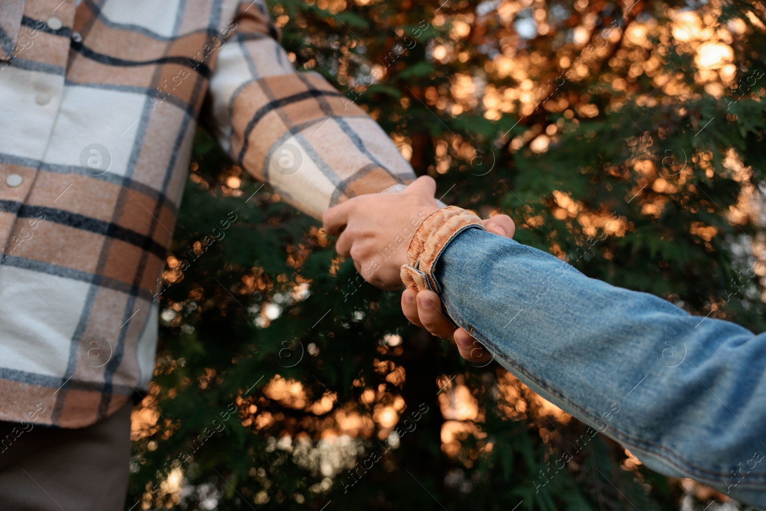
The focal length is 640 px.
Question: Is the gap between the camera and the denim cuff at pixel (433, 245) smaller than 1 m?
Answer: Yes.

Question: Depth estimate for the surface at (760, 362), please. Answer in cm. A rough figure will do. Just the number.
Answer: 42

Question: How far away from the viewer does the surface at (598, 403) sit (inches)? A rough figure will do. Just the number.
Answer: 18

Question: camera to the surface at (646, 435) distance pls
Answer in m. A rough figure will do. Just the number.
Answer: 0.44

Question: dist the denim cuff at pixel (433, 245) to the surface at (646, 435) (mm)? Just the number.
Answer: 226

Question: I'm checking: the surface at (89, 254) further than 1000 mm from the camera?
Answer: No.

